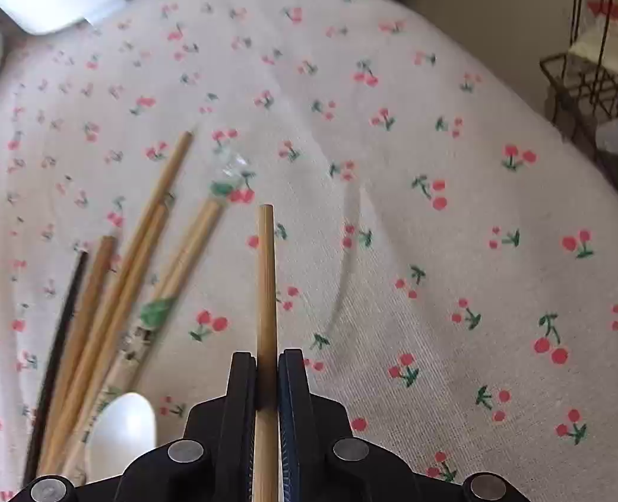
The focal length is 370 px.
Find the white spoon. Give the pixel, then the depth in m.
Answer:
[122,431], 0.160 m

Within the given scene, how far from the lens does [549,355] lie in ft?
0.457

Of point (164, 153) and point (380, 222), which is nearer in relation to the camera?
point (380, 222)

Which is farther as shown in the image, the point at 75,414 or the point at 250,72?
the point at 250,72

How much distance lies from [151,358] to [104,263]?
61mm

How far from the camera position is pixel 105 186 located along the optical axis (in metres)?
0.235

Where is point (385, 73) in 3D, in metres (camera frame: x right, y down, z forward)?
(0.041, -0.091, 0.213)

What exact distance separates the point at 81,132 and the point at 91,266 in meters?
0.108

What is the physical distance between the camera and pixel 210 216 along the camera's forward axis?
0.204m

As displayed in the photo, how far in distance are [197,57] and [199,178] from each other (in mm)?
98

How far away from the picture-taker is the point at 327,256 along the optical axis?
0.598 feet

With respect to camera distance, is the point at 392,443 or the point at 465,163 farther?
the point at 465,163

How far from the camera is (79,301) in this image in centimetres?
20.7

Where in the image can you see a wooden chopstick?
(266, 298)

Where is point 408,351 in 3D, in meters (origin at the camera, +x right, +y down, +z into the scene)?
(0.038, 0.037, 0.158)

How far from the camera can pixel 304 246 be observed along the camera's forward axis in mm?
187

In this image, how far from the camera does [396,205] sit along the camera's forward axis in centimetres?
18.2

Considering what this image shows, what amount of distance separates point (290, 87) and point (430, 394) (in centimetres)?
16.8

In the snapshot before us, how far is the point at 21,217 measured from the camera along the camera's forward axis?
24.6cm
